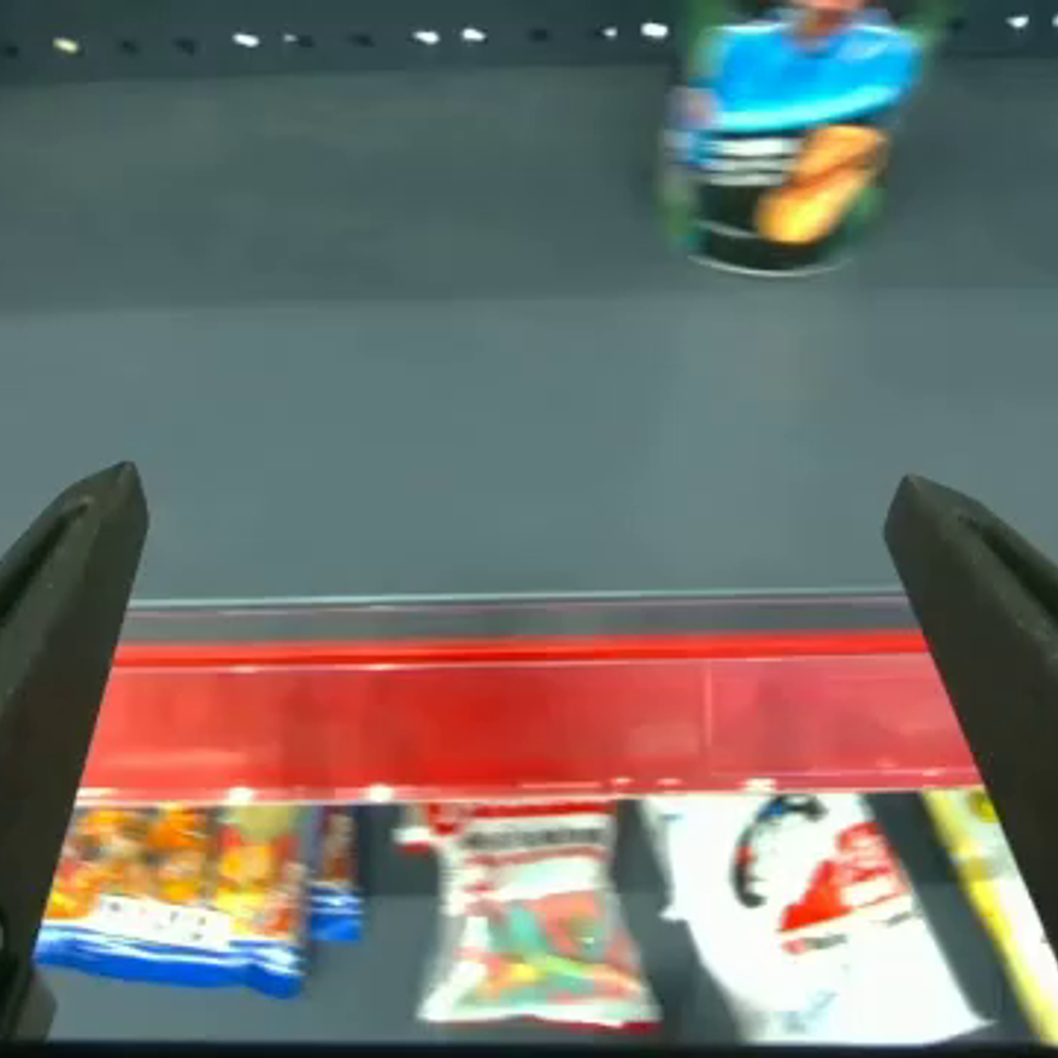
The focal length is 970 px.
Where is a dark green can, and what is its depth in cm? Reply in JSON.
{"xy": [789, 133], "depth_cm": 23.7}
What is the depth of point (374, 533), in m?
0.20
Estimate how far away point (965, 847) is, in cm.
50.9
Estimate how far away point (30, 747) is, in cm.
9.2
